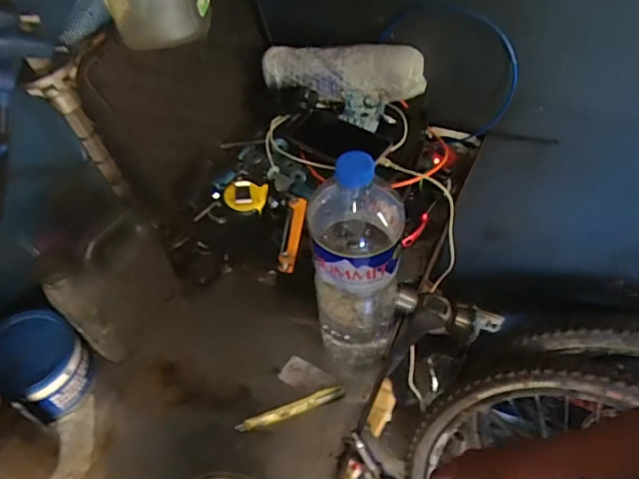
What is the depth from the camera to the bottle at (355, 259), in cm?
51.3
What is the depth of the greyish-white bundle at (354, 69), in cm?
78.0
